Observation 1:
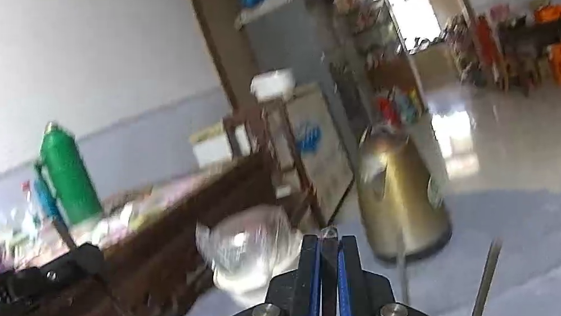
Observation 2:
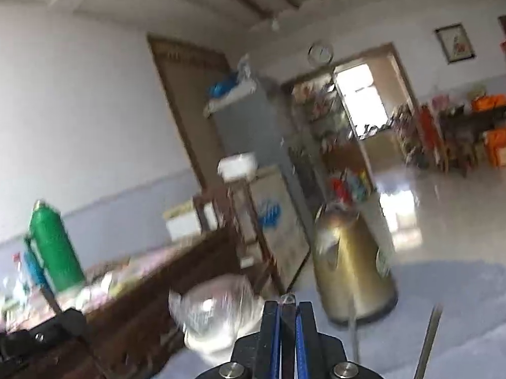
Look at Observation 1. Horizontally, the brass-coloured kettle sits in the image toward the right.
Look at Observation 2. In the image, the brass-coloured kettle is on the right.
